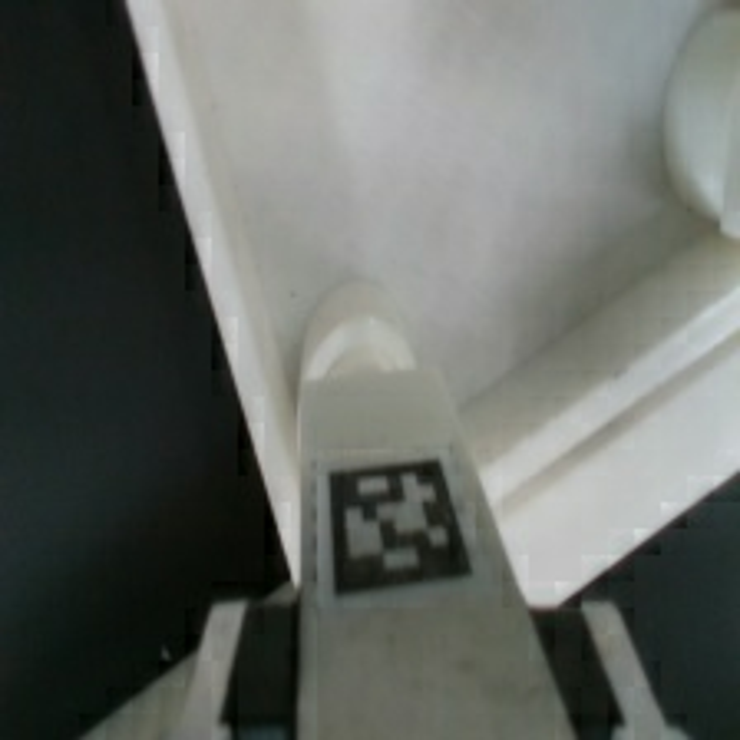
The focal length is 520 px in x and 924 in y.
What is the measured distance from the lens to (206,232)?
0.117 metres

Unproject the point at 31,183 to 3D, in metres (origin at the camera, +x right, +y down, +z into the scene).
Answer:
(-0.091, -0.027, 0.138)

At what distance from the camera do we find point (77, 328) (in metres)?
0.145

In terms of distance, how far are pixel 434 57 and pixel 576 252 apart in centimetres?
5.4

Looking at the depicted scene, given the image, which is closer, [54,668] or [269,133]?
[269,133]

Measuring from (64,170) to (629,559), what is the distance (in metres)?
0.185

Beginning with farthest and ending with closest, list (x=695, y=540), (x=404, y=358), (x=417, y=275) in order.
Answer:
(x=695, y=540)
(x=417, y=275)
(x=404, y=358)

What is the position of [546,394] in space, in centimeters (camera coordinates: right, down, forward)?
(4.8, 0.5, 14.6)

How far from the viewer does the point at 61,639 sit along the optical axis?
160mm

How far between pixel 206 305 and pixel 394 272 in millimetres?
54

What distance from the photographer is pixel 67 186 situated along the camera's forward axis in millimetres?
139

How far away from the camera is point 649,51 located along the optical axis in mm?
149

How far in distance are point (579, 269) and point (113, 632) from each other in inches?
6.11

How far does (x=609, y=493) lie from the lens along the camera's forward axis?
0.141m

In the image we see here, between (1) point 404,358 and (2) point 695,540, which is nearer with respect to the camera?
(1) point 404,358

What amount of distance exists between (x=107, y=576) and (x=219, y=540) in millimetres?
34

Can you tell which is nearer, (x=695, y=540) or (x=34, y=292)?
(x=34, y=292)

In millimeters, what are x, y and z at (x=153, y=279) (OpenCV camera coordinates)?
(-61, -13, 145)

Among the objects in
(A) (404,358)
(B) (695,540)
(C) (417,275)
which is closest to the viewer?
(A) (404,358)

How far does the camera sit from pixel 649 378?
0.137m

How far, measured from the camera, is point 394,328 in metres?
0.135

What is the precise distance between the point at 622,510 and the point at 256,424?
99 mm

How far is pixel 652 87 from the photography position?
151 millimetres
